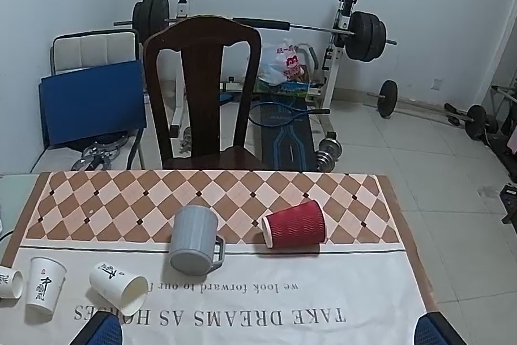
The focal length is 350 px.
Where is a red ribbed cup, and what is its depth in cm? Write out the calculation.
Pixel: (294, 226)
Opposite edges: (264, 235), (324, 219)
Size in pixels = sqrt((324 - 264)^2 + (235 - 219)^2) = 62 px
Actual size: about 11.4 cm
Distance = focal length * actual size / size in pixels = 350 * 11.4 / 62 = 64.4 cm
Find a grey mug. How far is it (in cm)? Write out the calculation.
Pixel: (193, 239)
Opposite edges: (193, 275), (203, 207)
Size in pixels = sqrt((203 - 193)^2 + (275 - 207)^2) = 69 px
Actual size: about 12.2 cm
Distance = focal length * actual size / size in pixels = 350 * 12.2 / 69 = 61.9 cm
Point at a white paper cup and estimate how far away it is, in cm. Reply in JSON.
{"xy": [124, 288], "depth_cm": 50.3}
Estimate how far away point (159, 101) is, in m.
1.14
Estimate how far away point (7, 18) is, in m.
0.77
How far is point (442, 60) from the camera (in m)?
2.37
